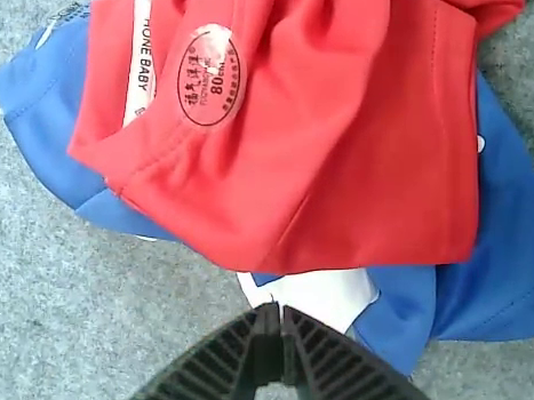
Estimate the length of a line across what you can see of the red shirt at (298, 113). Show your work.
Physical span ≈ 15.2 cm
Edges: (79, 113), (473, 113)
Apparent span = 473 - 79 = 394 px
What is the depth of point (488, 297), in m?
0.23
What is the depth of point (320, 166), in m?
0.17
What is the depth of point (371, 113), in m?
0.19
